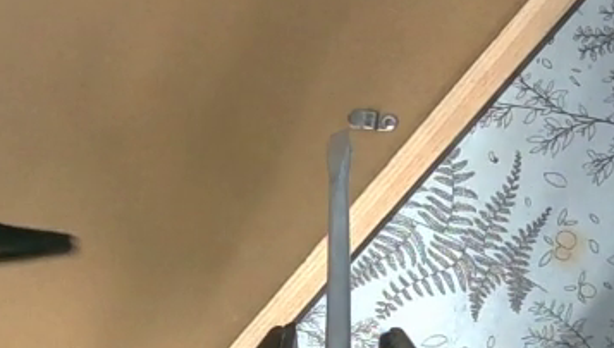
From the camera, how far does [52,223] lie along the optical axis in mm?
398

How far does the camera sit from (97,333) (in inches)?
15.29

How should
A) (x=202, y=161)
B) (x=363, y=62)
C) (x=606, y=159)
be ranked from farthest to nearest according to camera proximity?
(x=202, y=161) → (x=363, y=62) → (x=606, y=159)

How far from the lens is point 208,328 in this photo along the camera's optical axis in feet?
1.22

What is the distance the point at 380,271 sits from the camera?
1.145 ft

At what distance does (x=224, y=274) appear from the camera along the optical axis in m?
0.37

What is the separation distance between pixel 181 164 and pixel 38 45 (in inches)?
4.04

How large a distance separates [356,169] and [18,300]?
20.1 cm

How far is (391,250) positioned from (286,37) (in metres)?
0.11

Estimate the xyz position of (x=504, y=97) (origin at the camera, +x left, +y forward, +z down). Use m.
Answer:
(-0.088, 0.332, -0.034)

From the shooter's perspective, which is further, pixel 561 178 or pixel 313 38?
pixel 313 38

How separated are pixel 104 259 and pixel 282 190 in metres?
0.10

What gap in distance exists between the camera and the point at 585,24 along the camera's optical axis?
0.32 m

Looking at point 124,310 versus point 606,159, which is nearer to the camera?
point 606,159

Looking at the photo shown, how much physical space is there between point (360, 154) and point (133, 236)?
0.13m

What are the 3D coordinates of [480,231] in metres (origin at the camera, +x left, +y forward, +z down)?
(-0.079, 0.334, 0.026)

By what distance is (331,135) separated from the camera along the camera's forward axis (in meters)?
0.35

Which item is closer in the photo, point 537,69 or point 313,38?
point 537,69

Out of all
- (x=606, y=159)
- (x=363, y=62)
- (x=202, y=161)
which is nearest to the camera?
(x=606, y=159)

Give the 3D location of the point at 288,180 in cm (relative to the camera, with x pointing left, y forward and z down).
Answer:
(0.9, 35.7, 0.3)

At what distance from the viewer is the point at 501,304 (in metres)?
0.33

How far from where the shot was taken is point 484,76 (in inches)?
12.98

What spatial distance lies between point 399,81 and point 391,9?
1.27 inches
